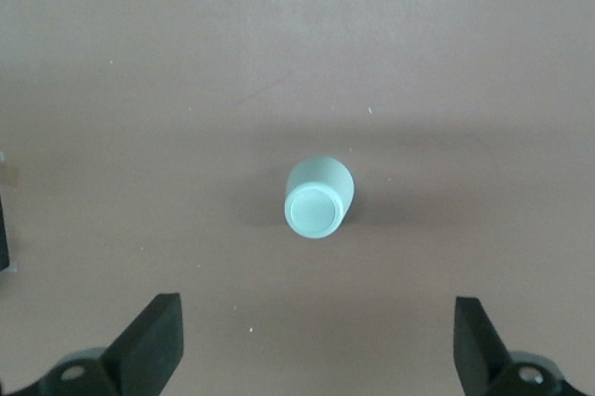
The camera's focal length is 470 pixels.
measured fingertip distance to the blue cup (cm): 27.5
